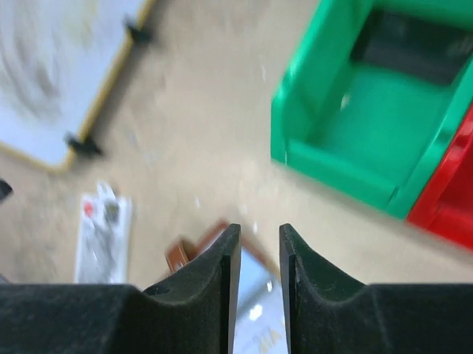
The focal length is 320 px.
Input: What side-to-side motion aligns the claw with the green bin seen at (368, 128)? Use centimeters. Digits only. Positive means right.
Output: 9.6
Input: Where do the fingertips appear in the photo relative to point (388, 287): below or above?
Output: above
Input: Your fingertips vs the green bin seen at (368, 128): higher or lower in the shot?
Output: lower
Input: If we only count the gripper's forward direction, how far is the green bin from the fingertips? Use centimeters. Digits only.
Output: 14.1
